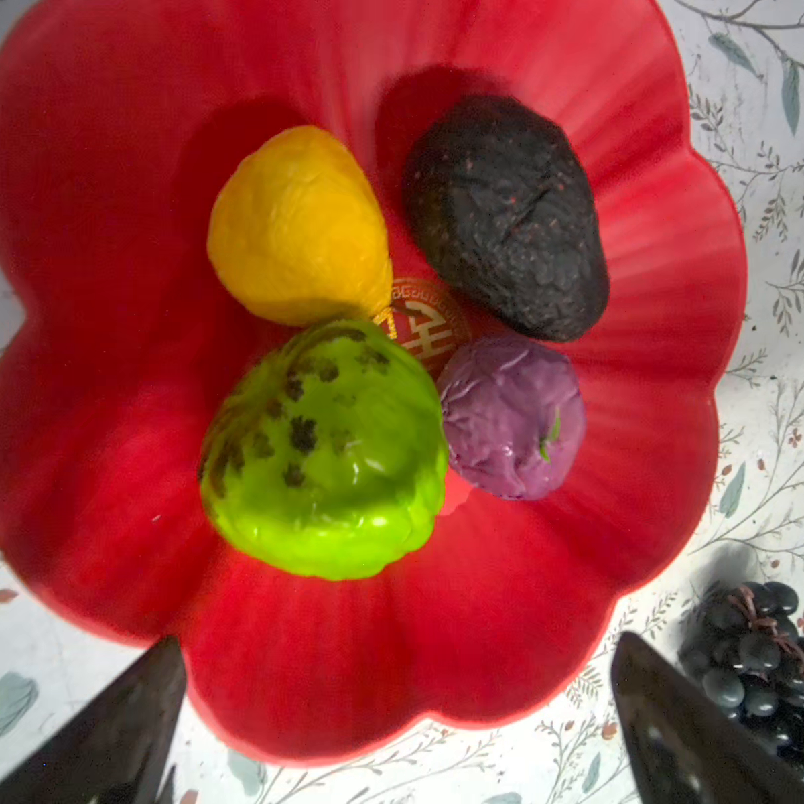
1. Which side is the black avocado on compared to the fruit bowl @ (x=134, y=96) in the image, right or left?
right
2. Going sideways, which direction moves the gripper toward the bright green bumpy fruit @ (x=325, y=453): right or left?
left
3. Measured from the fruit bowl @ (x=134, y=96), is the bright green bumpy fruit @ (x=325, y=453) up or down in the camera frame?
down
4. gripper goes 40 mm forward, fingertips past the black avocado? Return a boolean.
false
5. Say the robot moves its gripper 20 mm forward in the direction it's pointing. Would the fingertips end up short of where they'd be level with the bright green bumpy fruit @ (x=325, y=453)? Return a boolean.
true
